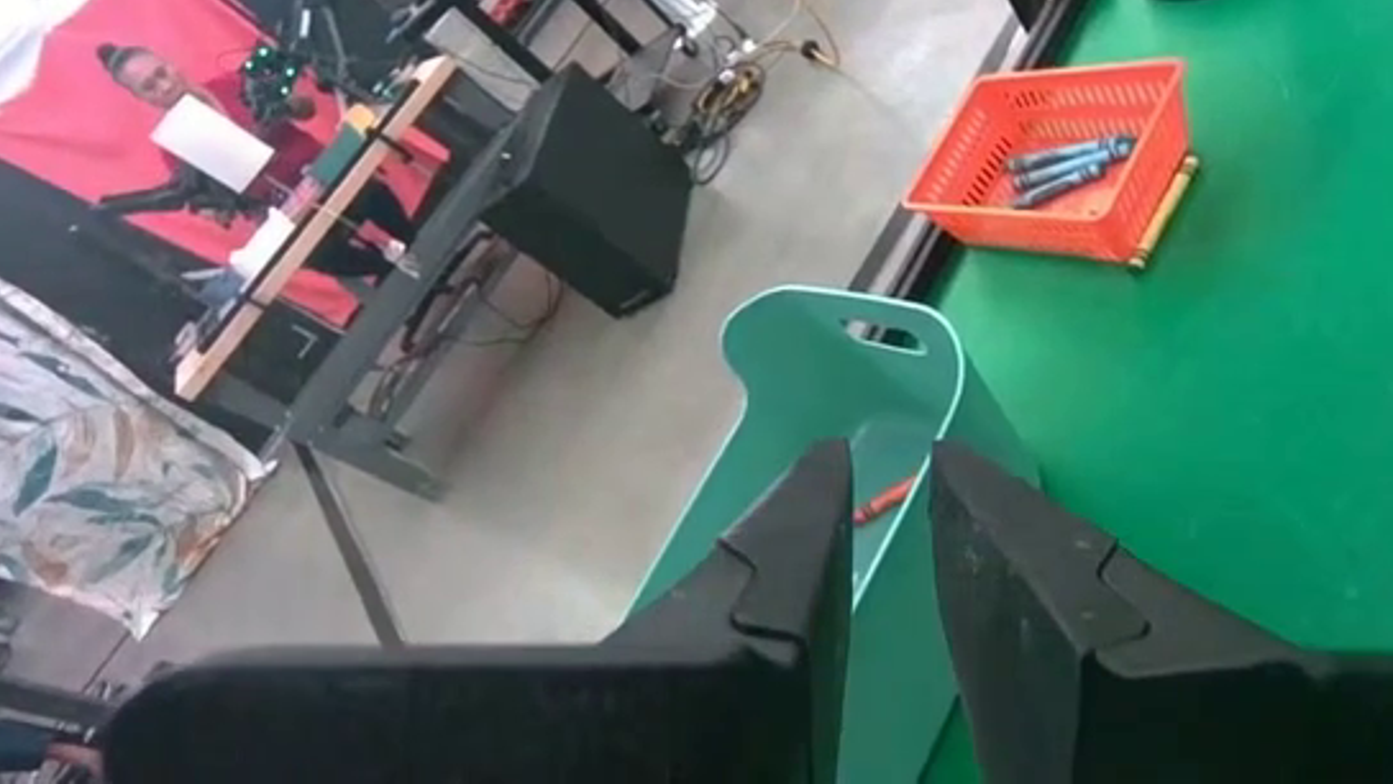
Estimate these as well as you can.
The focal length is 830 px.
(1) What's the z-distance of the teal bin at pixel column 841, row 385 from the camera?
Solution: about 49.4 centimetres
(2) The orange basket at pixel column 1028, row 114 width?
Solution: about 15.9 centimetres
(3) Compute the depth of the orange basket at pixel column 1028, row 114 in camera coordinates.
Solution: about 55.6 centimetres
